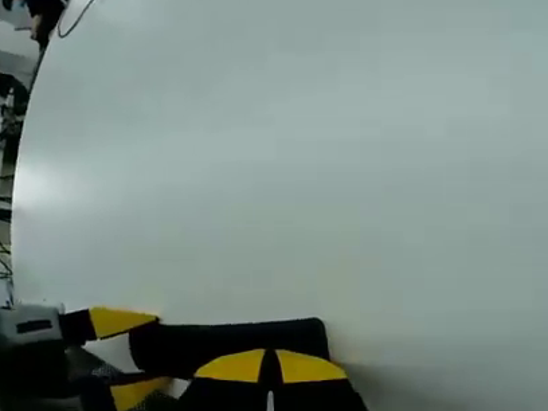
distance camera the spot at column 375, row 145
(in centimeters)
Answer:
12.5
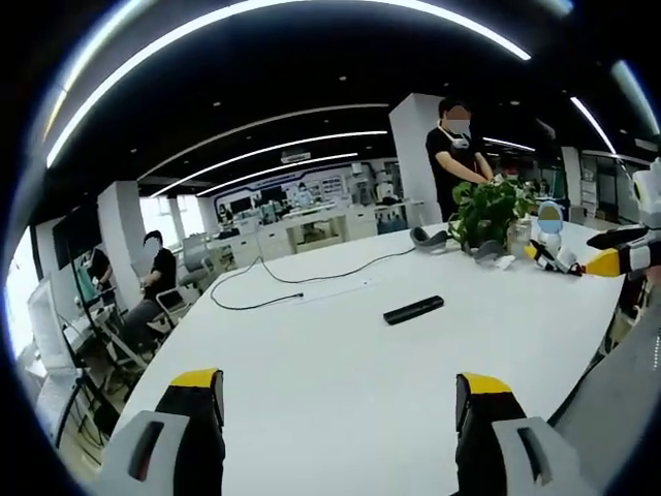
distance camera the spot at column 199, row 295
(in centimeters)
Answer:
204.7
